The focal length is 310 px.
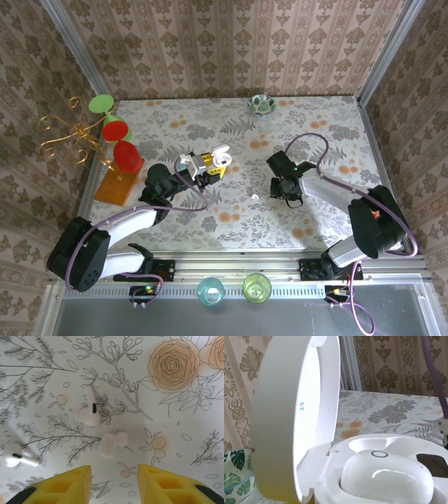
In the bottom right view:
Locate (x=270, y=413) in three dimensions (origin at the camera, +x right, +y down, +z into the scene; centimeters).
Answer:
(-1.5, -0.2, 7.8)

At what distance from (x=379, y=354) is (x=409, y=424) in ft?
0.930

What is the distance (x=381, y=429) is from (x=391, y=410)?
0.303 ft

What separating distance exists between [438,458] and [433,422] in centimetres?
55.5

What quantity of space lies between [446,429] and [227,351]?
0.488m

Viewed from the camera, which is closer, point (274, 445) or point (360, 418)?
point (274, 445)

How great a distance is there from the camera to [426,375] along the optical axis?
786 mm

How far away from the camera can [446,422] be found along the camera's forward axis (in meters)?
0.287

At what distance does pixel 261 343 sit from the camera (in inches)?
27.32

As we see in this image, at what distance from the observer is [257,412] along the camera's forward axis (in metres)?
0.079

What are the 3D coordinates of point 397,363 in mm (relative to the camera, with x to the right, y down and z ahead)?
(165, -153, 824)

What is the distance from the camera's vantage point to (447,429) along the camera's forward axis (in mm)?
287

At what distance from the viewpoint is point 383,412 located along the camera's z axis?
0.717 m

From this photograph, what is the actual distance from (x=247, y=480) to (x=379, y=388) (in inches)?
20.19

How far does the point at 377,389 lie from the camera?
0.904 meters

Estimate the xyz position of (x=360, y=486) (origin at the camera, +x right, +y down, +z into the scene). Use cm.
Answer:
(0.7, 1.7, 8.2)

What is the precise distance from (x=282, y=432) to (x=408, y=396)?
720mm

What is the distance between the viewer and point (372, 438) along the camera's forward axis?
0.353ft

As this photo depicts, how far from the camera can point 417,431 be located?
60.5 cm
